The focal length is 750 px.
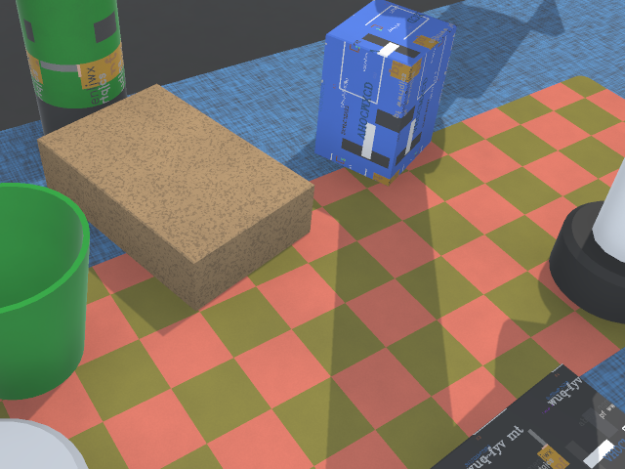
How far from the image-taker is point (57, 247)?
37.8 centimetres

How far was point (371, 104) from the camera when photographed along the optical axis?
0.47 meters

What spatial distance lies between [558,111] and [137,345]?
376 mm

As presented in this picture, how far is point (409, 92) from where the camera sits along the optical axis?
18.15 inches

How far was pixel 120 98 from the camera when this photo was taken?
49.8 cm

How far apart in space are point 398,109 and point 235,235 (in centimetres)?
13.7

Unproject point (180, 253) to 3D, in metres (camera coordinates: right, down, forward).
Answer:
(-0.070, 0.010, 0.394)

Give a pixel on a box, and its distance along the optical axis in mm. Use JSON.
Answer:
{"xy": [382, 88], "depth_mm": 464}

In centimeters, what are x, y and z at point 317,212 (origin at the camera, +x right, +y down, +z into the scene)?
(0.3, -1.4, 48.4)

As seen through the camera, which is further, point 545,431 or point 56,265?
point 56,265

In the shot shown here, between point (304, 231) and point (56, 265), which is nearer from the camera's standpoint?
point (56, 265)

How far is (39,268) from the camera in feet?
1.28

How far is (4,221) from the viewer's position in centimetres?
37.2

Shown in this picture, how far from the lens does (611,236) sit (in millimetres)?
418

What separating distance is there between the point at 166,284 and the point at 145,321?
27mm

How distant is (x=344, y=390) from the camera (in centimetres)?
38.6

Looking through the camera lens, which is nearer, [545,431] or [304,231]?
[545,431]

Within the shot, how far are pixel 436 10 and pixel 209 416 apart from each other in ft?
1.56
